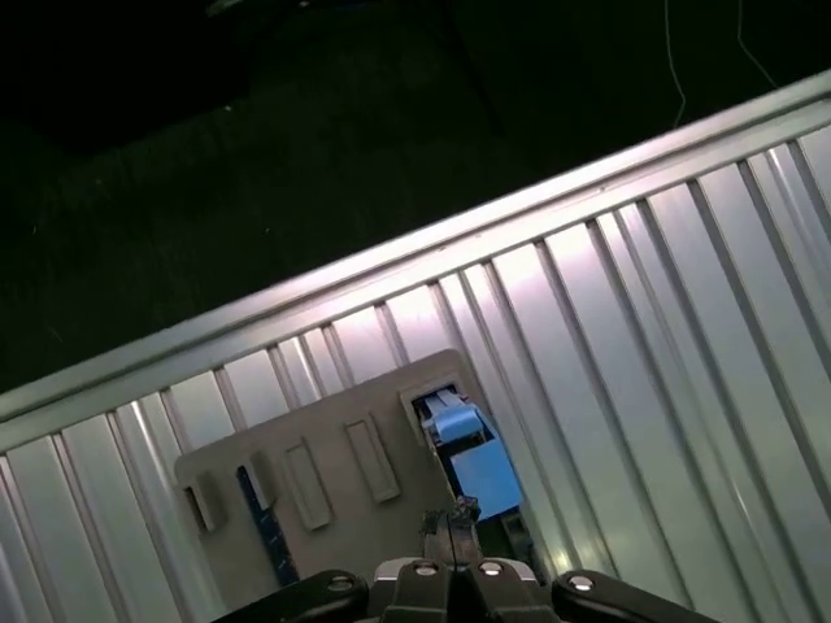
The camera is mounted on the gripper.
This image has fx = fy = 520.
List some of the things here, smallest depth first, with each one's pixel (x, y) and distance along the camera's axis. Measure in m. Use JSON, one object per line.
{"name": "blue plastic clip", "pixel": [484, 471], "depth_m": 0.194}
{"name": "gray plastic panel", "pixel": [348, 479], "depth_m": 0.338}

